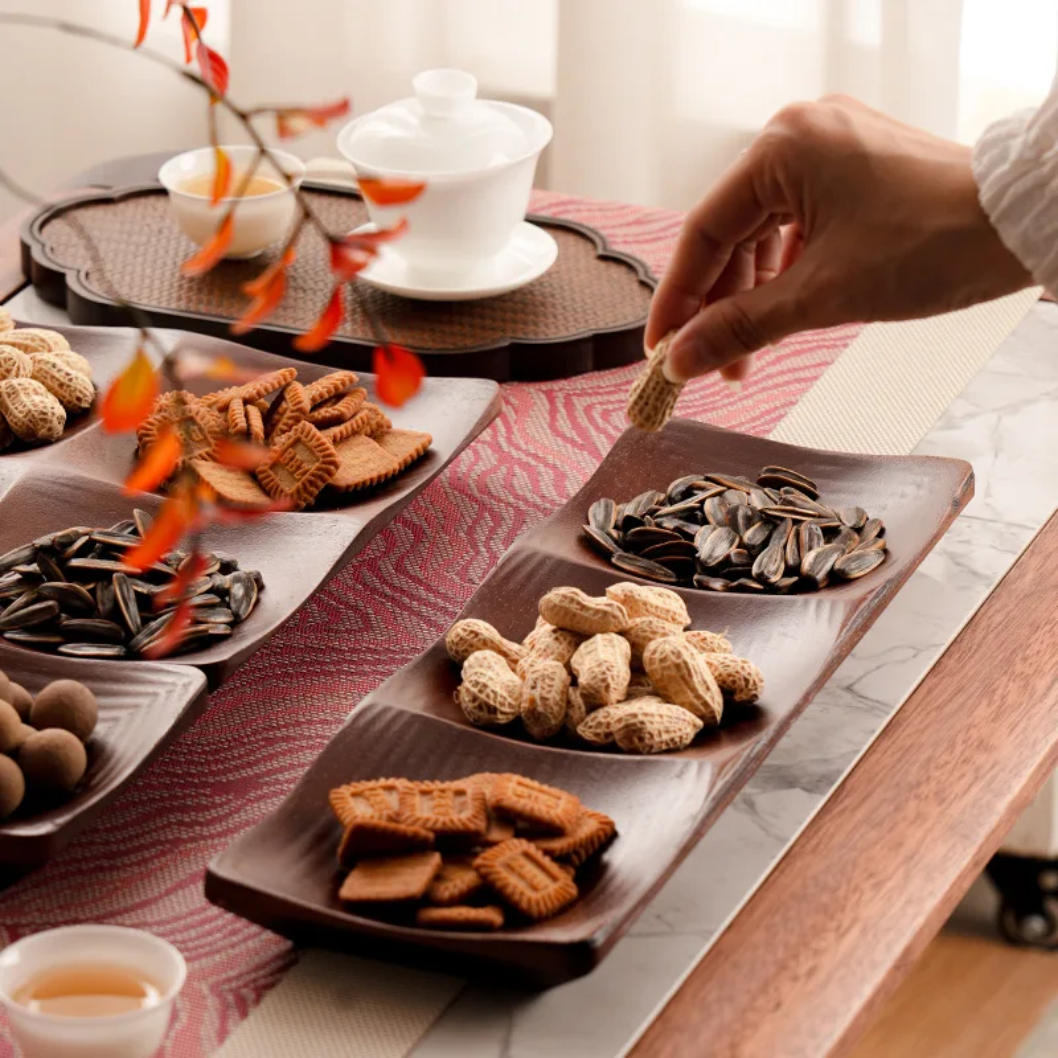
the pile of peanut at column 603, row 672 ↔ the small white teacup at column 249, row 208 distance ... 42 centimetres
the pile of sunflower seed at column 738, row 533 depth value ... 97 centimetres
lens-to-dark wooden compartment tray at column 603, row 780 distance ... 85 centimetres
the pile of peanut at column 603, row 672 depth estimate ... 87 centimetres
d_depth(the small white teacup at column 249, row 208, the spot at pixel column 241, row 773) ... 30 centimetres
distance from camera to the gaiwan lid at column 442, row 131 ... 115 centimetres
